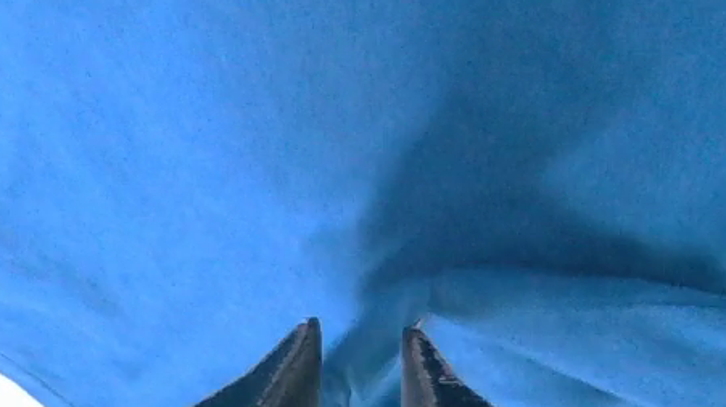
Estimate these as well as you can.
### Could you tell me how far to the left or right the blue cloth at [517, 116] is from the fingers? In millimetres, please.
36 mm to the right.

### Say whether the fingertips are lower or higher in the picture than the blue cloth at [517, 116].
Lower.

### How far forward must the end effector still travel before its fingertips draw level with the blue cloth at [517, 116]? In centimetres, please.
Approximately 3.8 cm.

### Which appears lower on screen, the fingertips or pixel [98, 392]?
Pixel [98, 392].

